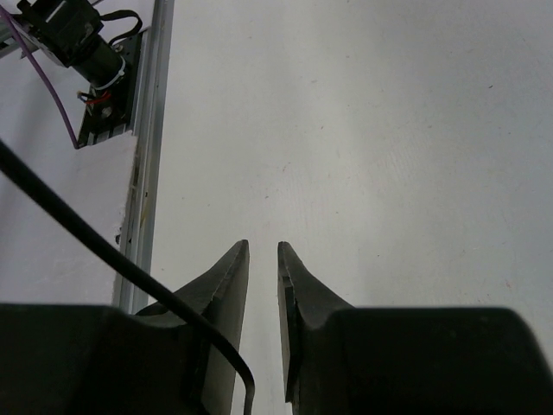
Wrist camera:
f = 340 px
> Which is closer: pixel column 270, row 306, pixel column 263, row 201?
pixel column 270, row 306
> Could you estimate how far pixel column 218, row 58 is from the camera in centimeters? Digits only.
46.1
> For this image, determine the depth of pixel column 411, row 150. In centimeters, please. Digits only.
29.1
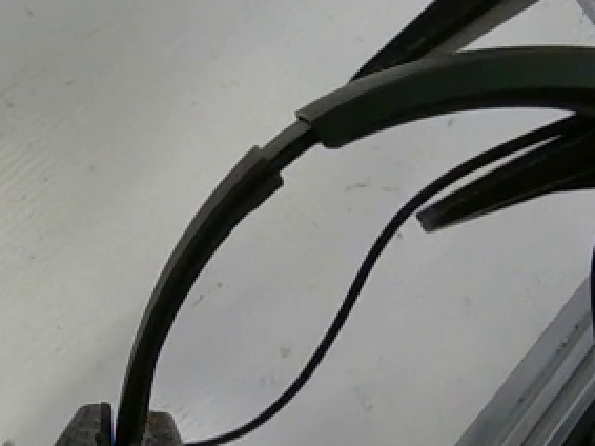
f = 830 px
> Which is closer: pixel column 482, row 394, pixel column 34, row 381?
pixel column 34, row 381
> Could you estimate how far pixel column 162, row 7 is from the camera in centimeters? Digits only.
43.2
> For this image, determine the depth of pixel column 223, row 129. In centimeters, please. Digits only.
43.3
